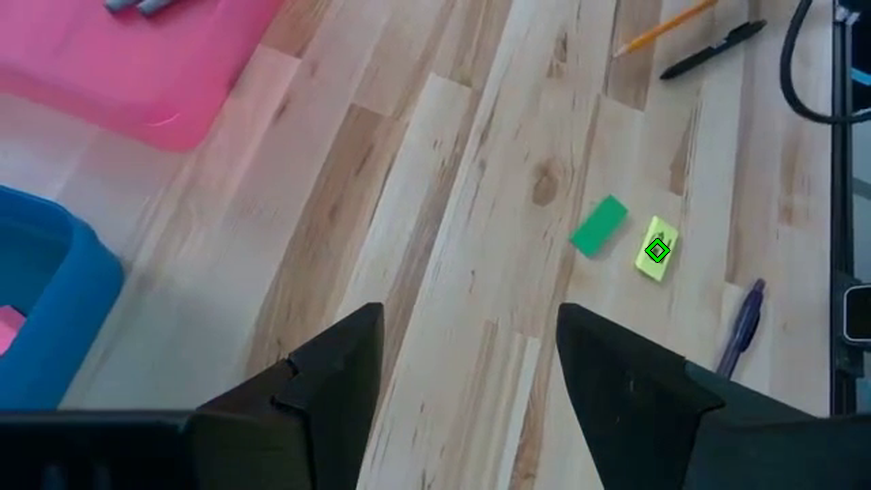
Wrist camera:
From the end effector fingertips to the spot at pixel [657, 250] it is 26.5 cm.
